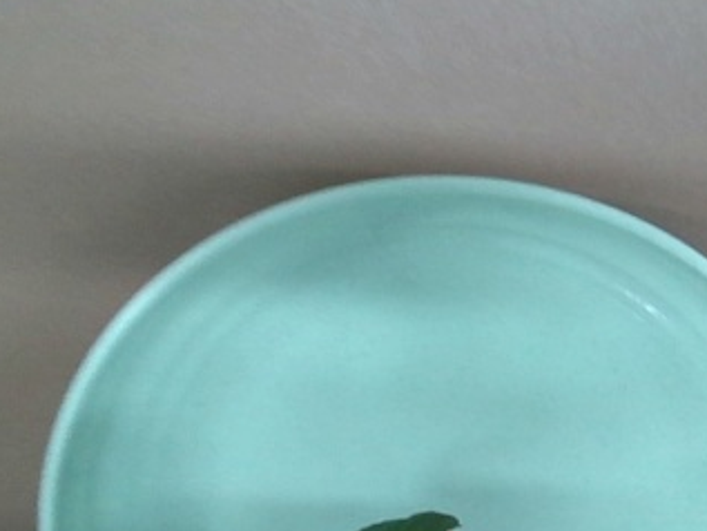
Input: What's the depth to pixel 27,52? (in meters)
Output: I'd estimate 0.215 m.
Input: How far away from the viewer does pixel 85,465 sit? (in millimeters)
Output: Looks like 217 mm.
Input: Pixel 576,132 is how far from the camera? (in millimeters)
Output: About 204 mm.
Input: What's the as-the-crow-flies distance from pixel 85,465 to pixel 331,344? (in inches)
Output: ~2.6 in
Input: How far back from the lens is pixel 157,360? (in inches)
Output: The depth is 8.4 in.
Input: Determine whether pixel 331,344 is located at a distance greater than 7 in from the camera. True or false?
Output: True
